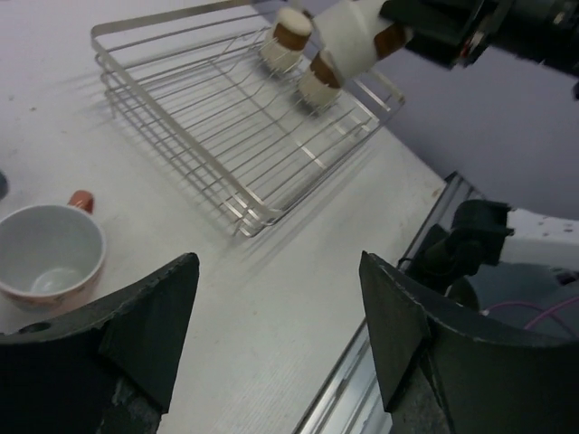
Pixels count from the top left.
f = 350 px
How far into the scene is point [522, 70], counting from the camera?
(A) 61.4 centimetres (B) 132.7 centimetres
A
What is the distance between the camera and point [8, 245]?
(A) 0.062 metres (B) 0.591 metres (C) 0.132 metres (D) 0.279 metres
D
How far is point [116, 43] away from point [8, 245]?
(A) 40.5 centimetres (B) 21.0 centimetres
A
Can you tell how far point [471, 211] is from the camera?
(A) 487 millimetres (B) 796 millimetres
A
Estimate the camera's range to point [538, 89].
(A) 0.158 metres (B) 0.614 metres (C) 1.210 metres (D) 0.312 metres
B
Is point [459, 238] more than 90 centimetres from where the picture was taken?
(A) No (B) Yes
A
